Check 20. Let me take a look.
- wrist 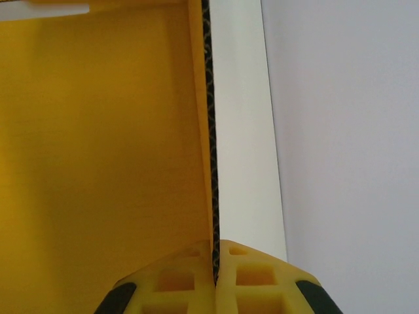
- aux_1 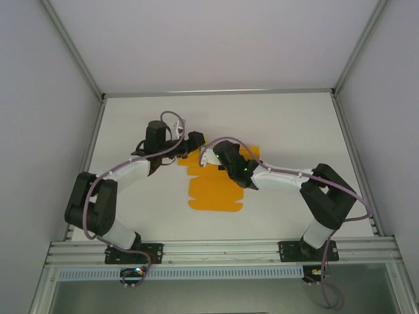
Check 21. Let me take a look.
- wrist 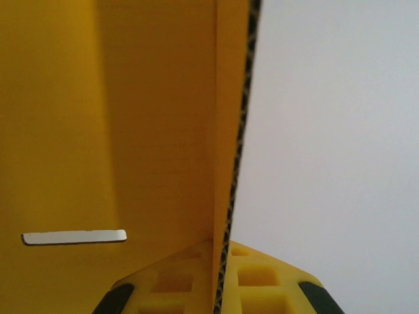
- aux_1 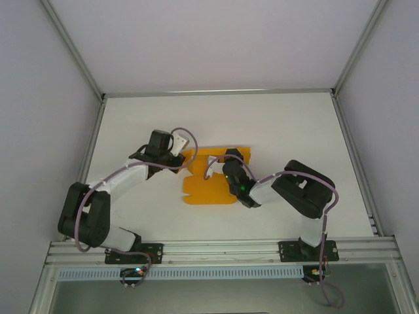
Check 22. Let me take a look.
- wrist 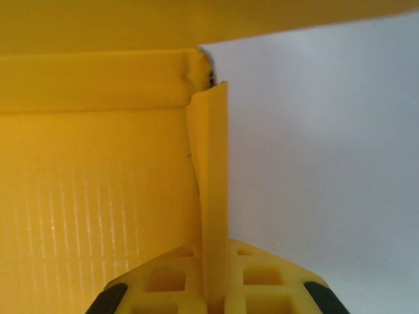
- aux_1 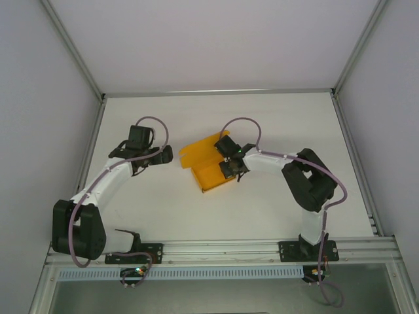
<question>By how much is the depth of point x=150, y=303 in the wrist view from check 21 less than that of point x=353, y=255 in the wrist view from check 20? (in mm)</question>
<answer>422 mm</answer>
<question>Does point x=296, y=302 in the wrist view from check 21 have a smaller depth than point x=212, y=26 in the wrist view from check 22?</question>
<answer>Yes</answer>
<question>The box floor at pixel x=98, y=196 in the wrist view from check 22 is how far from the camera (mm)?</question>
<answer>91 mm</answer>
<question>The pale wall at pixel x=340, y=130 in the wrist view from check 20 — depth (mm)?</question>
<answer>436 mm</answer>
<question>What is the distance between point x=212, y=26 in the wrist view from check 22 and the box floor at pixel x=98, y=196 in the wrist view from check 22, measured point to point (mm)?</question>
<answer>71 mm</answer>
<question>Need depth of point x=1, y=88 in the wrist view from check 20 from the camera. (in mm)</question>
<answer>120 mm</answer>
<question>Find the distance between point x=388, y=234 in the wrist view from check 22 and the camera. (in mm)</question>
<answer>98 mm</answer>
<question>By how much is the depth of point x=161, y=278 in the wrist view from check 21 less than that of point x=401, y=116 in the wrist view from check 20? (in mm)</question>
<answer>317 mm</answer>
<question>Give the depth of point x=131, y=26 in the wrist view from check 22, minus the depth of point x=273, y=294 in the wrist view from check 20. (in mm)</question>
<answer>26 mm</answer>
